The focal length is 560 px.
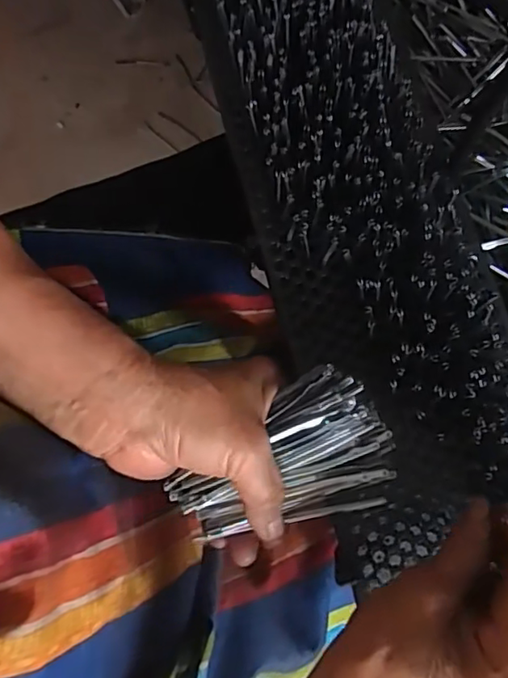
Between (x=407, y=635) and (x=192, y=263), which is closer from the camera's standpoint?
(x=407, y=635)

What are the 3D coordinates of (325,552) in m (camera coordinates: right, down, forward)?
(0.057, 0.153, 0.440)

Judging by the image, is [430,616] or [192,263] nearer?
[430,616]

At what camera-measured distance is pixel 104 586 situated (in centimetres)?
30.3

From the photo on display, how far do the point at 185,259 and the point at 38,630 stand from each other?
0.975 ft

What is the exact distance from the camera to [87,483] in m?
0.318

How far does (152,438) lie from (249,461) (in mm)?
48

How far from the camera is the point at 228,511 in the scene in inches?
12.73

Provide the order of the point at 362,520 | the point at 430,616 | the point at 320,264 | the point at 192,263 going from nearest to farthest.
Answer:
the point at 430,616 → the point at 320,264 → the point at 362,520 → the point at 192,263

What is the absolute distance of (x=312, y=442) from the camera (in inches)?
12.23

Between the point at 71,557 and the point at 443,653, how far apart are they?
16.6cm

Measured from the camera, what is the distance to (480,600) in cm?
26.5

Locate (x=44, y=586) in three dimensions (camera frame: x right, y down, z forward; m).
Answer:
(-0.083, 0.097, 0.264)

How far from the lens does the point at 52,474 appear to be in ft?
0.953

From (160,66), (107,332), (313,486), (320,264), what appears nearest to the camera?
(107,332)

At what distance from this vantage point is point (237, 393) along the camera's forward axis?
0.301 metres

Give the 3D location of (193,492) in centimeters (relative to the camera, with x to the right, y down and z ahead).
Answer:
(-2.9, 7.8, 32.3)

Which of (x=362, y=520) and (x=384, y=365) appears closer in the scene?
(x=384, y=365)

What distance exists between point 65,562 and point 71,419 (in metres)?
0.061

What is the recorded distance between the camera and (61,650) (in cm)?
27.8

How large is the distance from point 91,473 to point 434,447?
7.78 inches

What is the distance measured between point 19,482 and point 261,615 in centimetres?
21.8

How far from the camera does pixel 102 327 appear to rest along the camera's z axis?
29.1cm
